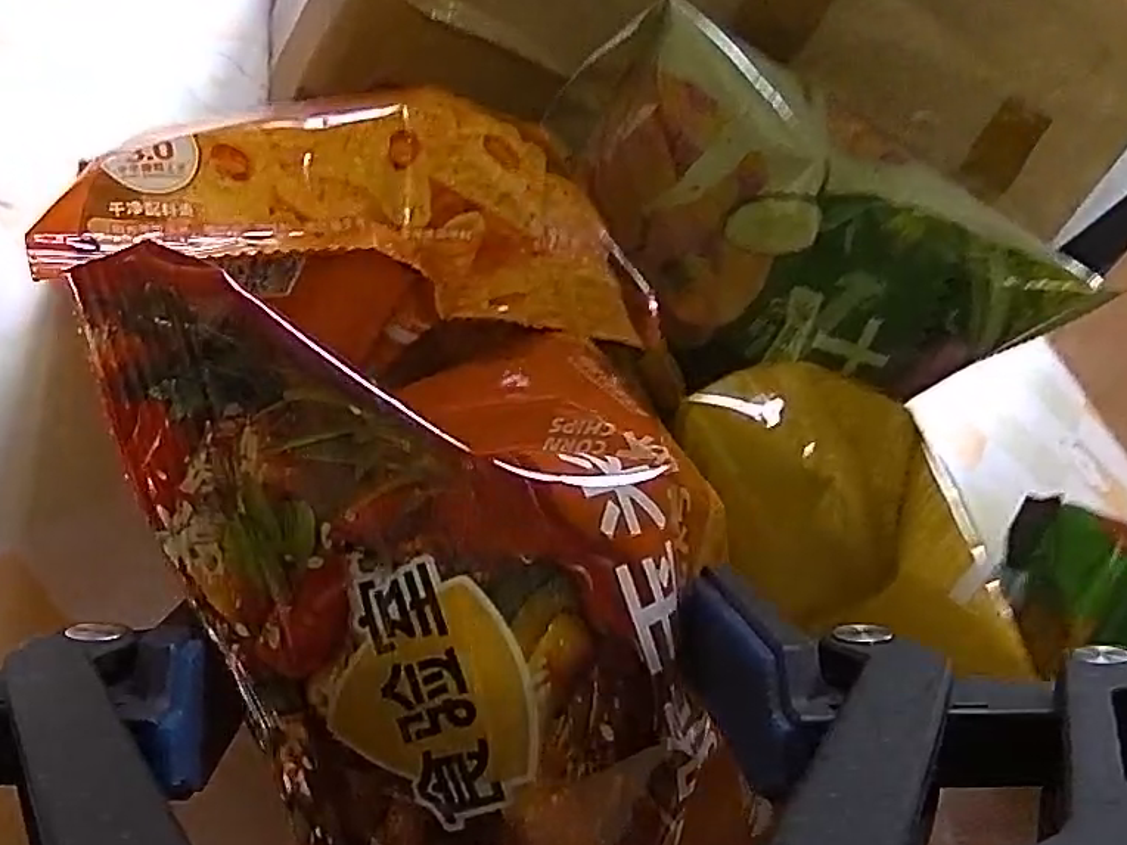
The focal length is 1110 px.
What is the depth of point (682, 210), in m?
0.267
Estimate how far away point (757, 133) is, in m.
0.253
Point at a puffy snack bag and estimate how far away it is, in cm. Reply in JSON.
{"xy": [778, 226], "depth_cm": 26.2}
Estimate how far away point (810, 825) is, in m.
0.069
